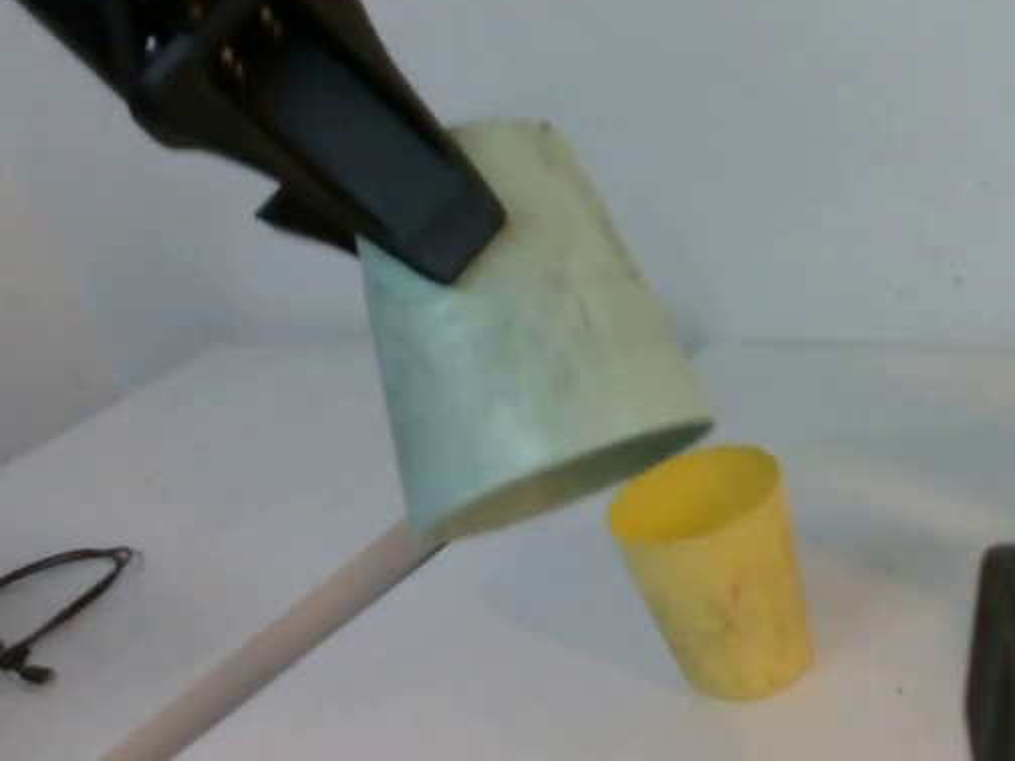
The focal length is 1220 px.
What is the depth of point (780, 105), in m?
0.789
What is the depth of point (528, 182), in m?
0.273
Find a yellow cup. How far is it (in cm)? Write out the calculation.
Location: (715, 590)
Opposite edges: (639, 592), (797, 560)
Apparent size = √((797 - 639)² + (592 - 560)²) = 161 px
Physical size ≈ 6.8 cm
Distance from the camera = focal length × physical size / apparent size = 1220 × 6.8 / 161 = 51.5 cm
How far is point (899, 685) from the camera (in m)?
0.504
